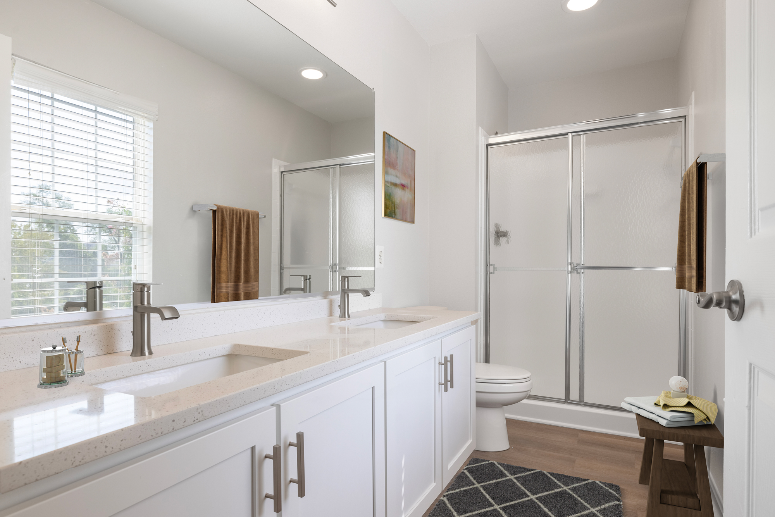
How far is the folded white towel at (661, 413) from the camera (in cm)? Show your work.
Endpoints: (620, 404), (711, 423)
Physical size ~ 36.2 cm
Size in pixels = sqrt((711 - 620)**2 + (423 - 404)**2) = 93 px
Focal length ~ 450 px
Distance = focal length * physical size / size in pixels = 450 * 36.2 / 93 = 175.2 cm
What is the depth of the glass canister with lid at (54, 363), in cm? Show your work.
Endpoints: (53, 344), (53, 387)
Physical size ~ 7.9 cm
Size in pixels = 387 - 344 = 43 px
Distance = focal length * physical size / size in pixels = 450 * 7.9 / 43 = 82.7 cm
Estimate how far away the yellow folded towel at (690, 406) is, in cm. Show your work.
Endpoints: (660, 394), (715, 418)
Physical size ~ 23.3 cm
Size in pixels = sqrt((715 - 660)**2 + (418 - 394)**2) = 60 px
Distance = focal length * physical size / size in pixels = 450 * 23.3 / 60 = 174.8 cm
